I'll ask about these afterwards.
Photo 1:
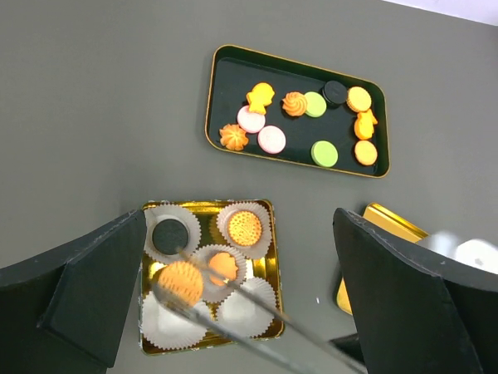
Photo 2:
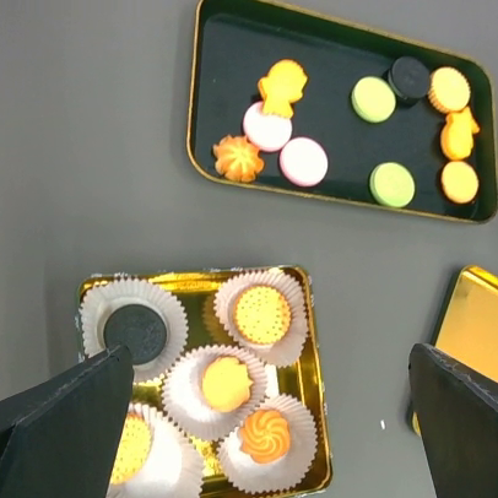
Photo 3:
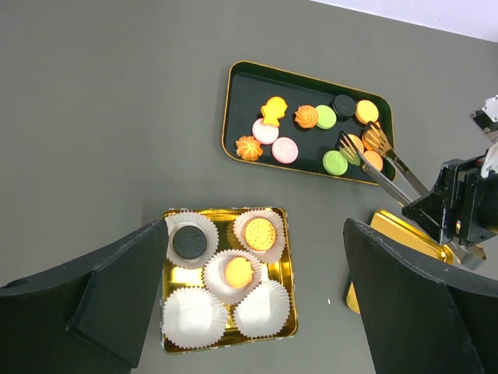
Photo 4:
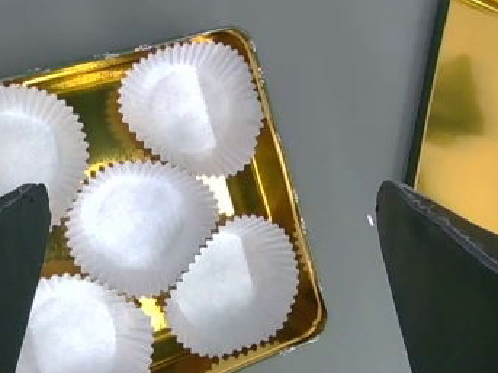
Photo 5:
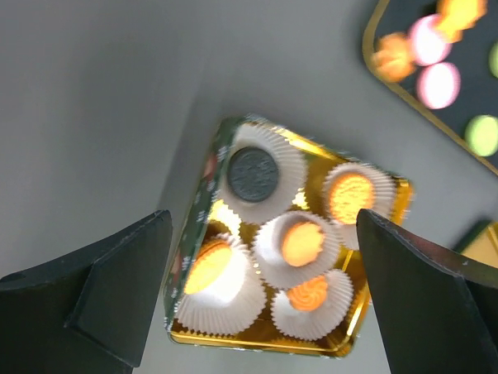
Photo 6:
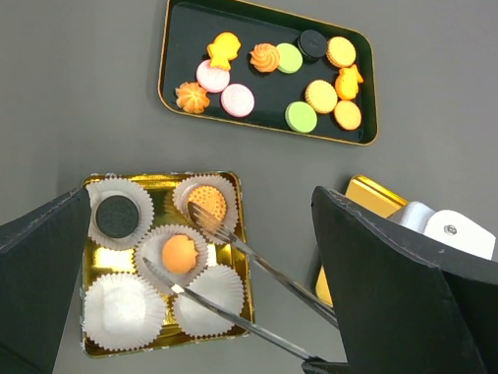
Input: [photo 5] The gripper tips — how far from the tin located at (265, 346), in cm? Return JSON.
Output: {"result_cm": 16.6}
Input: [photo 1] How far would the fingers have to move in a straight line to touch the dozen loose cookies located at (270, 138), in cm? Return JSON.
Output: {"result_cm": 36.4}
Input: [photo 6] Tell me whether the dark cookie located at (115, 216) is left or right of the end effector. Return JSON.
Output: {"result": "left"}
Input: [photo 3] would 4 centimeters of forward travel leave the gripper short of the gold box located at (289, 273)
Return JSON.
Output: {"result": true}
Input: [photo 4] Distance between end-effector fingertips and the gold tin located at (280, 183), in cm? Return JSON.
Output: {"result_cm": 16.2}
